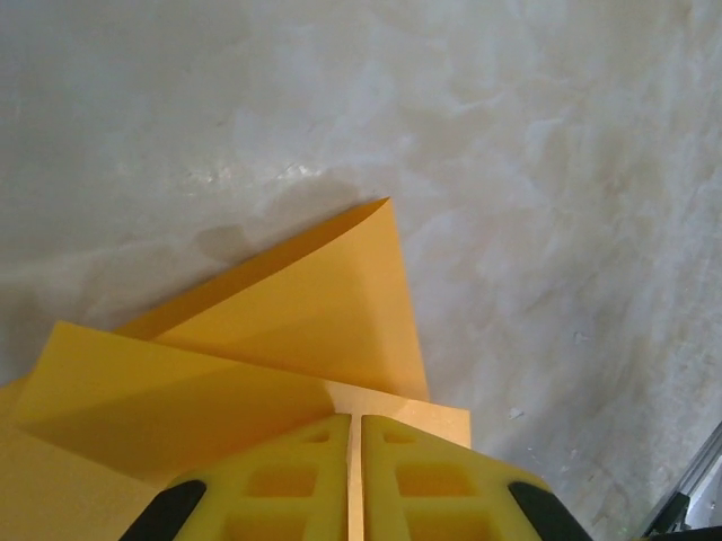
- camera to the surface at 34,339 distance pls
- 7.0 cm.
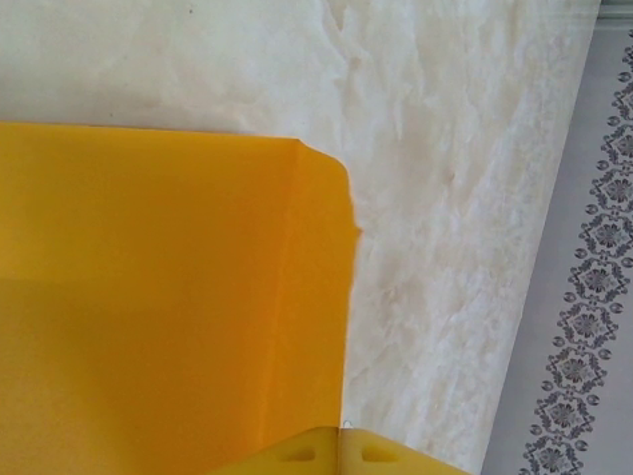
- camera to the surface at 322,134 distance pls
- 18.7 cm.
